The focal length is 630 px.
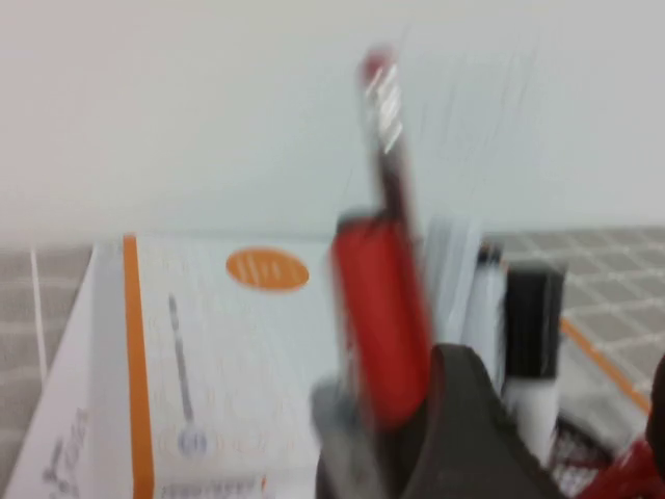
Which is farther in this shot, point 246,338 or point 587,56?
point 587,56

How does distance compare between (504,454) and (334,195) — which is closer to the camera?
(504,454)

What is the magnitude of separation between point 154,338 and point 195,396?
0.056 meters

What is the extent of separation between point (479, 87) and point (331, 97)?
11.7 cm

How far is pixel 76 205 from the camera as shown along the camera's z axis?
0.418 metres

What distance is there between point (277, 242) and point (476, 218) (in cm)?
17.6

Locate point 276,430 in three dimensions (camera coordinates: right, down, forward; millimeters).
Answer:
(-24, 84, 306)

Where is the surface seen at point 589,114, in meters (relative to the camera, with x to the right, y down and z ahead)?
(0.218, -0.118, 0.525)

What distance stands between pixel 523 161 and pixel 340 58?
0.634 ft

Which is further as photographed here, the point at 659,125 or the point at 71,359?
the point at 659,125

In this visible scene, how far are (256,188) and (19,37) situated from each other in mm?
175

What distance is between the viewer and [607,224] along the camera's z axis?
0.615m

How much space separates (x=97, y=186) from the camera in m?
0.415

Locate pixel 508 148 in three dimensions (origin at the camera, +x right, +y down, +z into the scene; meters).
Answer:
(0.148, -0.089, 0.514)

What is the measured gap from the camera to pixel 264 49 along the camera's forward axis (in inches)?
15.89

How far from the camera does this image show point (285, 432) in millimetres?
307

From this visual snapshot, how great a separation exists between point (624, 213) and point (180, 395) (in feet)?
1.561

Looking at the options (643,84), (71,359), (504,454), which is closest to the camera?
(504,454)

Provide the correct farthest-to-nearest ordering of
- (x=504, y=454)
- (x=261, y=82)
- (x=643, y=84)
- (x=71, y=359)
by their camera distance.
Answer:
(x=643, y=84) → (x=261, y=82) → (x=71, y=359) → (x=504, y=454)

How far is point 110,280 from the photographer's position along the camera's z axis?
406 millimetres

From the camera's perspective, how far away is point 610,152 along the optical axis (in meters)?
0.557

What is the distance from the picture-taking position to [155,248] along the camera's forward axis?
444 mm

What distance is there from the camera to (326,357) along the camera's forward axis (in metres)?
0.370
